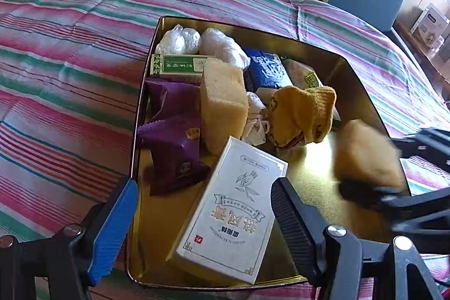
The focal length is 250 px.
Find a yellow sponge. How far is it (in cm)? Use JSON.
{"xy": [224, 99], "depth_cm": 18.5}
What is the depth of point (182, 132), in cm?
18.6
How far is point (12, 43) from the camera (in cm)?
26.0
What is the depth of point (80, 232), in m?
0.072
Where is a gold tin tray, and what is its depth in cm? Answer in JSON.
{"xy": [161, 217], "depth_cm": 18.5}
